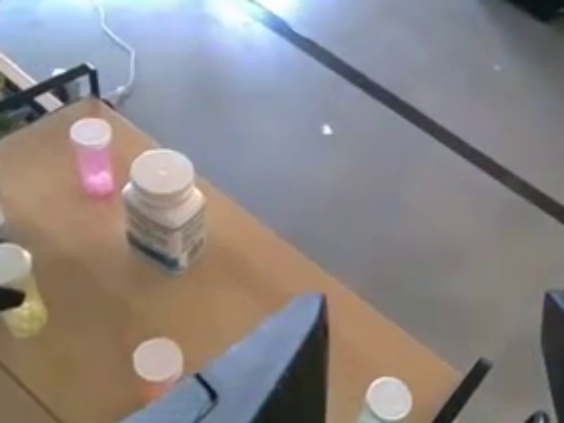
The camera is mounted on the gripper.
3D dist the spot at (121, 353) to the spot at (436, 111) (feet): 6.4
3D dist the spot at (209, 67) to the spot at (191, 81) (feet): 0.3
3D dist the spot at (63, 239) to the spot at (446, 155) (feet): 5.7
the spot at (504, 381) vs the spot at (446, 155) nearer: spot at (504, 381)
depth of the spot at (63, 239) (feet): 1.6
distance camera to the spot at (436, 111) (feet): 7.3
